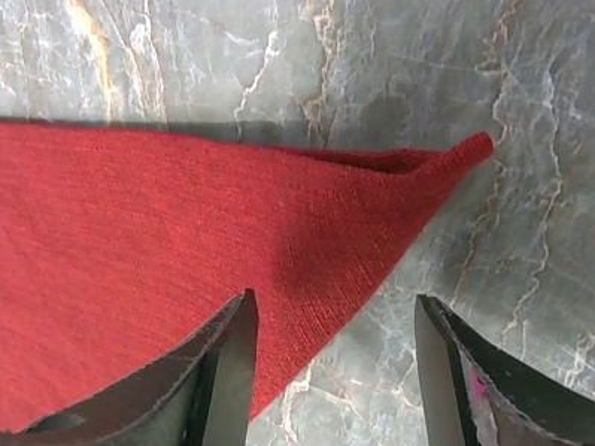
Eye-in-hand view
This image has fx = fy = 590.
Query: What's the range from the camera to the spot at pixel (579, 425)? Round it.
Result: 3 inches
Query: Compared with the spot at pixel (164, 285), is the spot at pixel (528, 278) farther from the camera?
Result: no
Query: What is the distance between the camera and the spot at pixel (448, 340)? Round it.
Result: 4 inches
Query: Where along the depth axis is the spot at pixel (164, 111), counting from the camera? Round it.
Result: 8 inches
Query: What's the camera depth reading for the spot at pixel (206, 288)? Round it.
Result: 8 inches
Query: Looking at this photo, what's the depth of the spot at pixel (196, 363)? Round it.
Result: 4 inches
